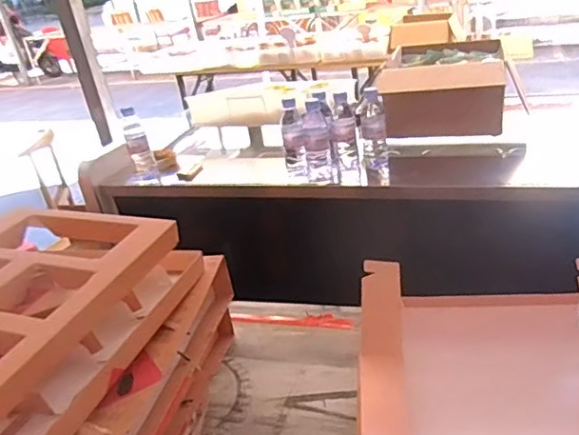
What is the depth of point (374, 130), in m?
1.212
